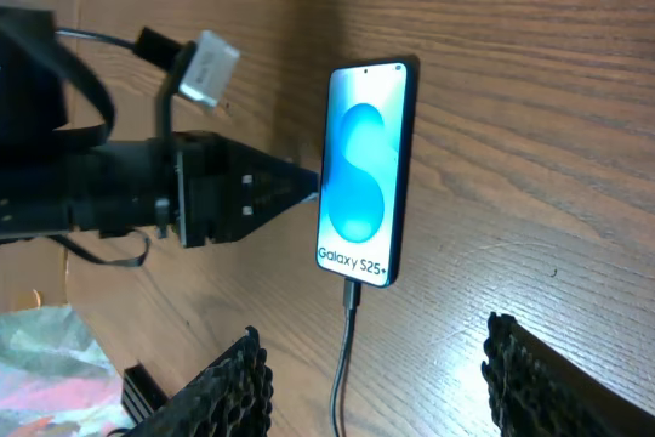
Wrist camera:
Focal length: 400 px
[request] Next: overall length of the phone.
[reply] 0.157 m
